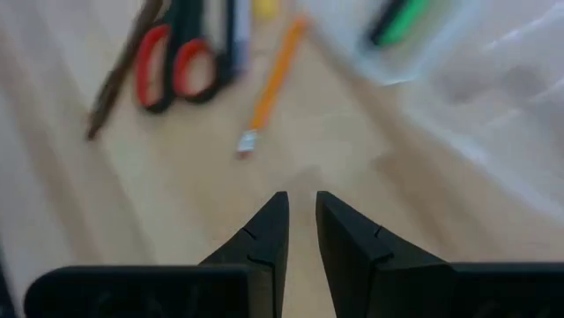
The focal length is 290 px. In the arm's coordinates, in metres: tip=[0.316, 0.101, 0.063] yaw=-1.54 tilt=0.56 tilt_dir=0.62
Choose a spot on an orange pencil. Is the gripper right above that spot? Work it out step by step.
Orange pencil: pixel (267, 102)
Spot straight below the gripper: (335, 200)
Offset right in the picture ≈ -0.043 m
Offset up in the picture ≈ 0.065 m
Picture right, in the arm's axes = (cos(yaw), sin(yaw)) = (cos(-1.54), sin(-1.54)) = (0.031, -1.000)
Picture up, in the arm's axes = (-sin(yaw), cos(yaw)) = (1.000, 0.031)
Move = offset right × picture right + offset up × picture up = -0.043 × (0.031, -1.000) + 0.065 × (1.000, 0.031) = (0.064, 0.045) m
New position = tip + move = (0.316, 0.101) + (0.064, 0.045) = (0.380, 0.146) m
Distance to move = √(0.064² + 0.045²) = 0.078 m
Lined up (within 0.02 m)? 0.078 ≥ 0.02, so no
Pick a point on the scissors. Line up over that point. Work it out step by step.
Scissors: pixel (179, 26)
Spot straight below the gripper: (335, 200)
Offset right in the picture ≈ -0.110 m
Offset up in the picture ≈ 0.126 m
Picture right, in the arm's axes = (cos(yaw), sin(yaw)) = (cos(-1.54), sin(-1.54)) = (0.031, -1.000)
Picture up, in the arm's axes = (-sin(yaw), cos(yaw)) = (1.000, 0.031)
Move = offset right × picture right + offset up × picture up = -0.110 × (0.031, -1.000) + 0.126 × (1.000, 0.031) = (0.123, 0.114) m
New position = tip + move = (0.316, 0.101) + (0.123, 0.114) = (0.439, 0.215) m
Distance to move = √(0.123² + 0.114²) = 0.168 m
Lined up before the move (within 0.02 m)? 0.168 ≥ 0.02, so no
